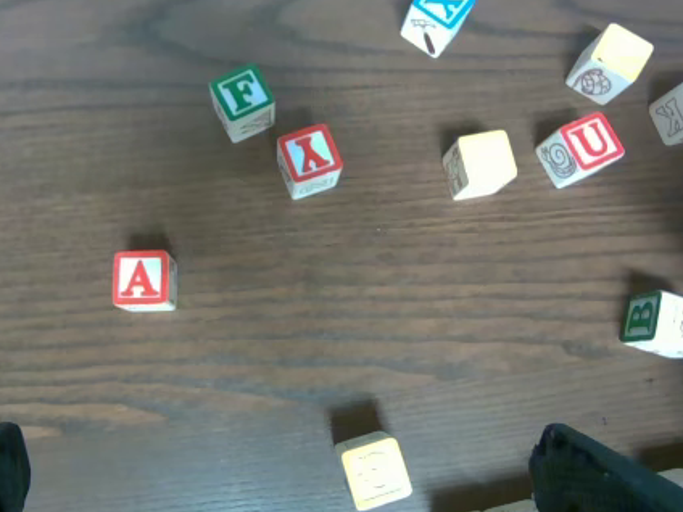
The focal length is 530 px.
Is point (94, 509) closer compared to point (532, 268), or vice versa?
point (94, 509)

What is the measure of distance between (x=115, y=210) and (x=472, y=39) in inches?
10.44

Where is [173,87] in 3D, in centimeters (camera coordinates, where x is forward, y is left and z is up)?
(33.7, 11.1, 11.1)

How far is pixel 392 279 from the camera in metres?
0.328

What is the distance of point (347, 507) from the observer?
29.5 cm

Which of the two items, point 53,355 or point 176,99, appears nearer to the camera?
point 53,355

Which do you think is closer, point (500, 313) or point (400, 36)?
point (500, 313)

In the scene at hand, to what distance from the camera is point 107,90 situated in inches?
13.00

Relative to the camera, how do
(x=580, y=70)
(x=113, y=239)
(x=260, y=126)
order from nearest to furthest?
(x=113, y=239) → (x=260, y=126) → (x=580, y=70)

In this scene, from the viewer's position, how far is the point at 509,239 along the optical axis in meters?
0.344

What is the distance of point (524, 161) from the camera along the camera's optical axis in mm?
357

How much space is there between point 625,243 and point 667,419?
4.25 inches

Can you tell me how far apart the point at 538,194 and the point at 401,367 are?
0.143 metres

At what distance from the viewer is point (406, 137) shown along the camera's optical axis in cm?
35.0

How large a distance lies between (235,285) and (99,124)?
140 mm

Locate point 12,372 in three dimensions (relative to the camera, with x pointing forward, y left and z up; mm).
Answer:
(284, 194, -69)

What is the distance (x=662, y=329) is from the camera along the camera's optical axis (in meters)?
0.310

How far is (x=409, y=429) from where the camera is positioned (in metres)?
0.310

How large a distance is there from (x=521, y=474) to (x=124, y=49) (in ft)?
1.196

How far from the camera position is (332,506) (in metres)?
0.294

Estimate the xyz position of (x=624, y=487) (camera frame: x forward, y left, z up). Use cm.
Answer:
(7.4, -3.7, -3.1)

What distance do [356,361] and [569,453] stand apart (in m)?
0.232

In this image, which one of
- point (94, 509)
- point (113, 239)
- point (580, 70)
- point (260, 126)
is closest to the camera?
point (94, 509)
